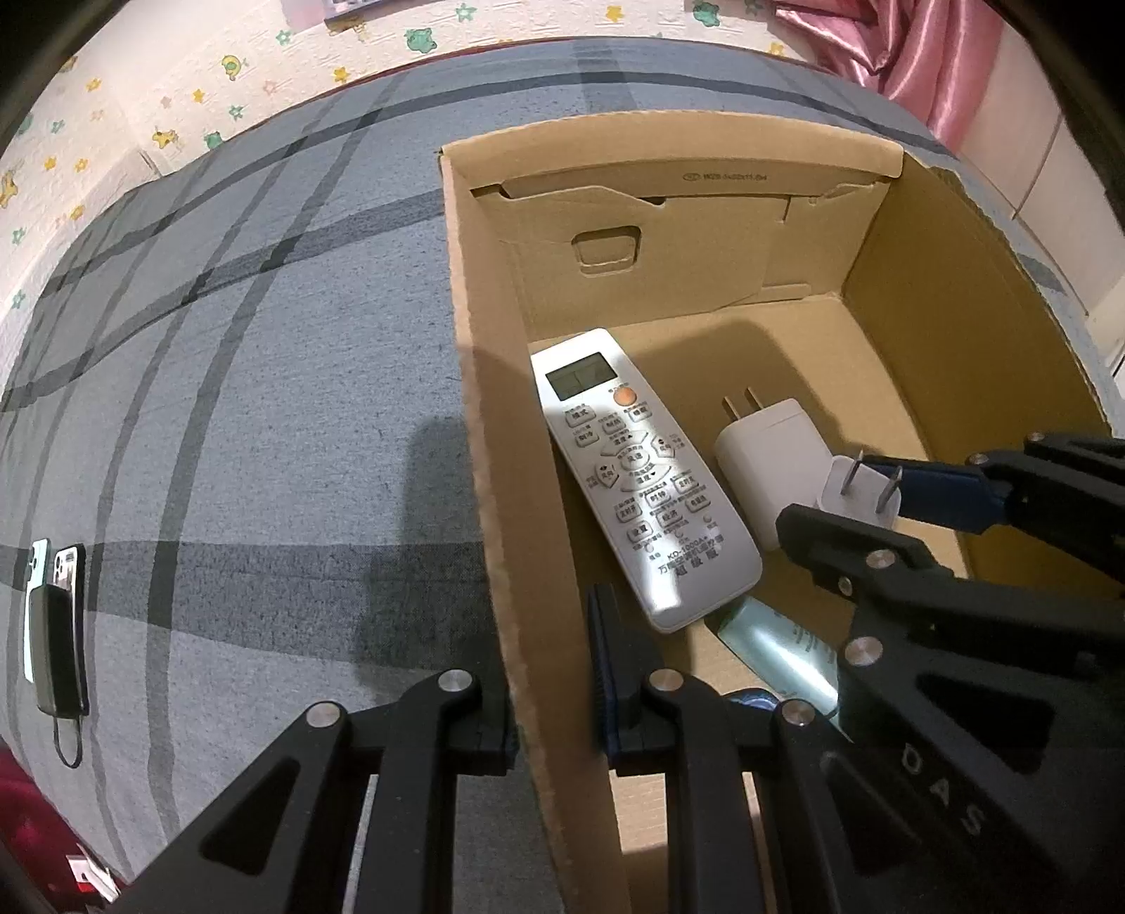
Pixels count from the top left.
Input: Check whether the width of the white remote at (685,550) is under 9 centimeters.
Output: yes
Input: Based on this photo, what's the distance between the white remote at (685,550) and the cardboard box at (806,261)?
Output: about 17.4 centimeters
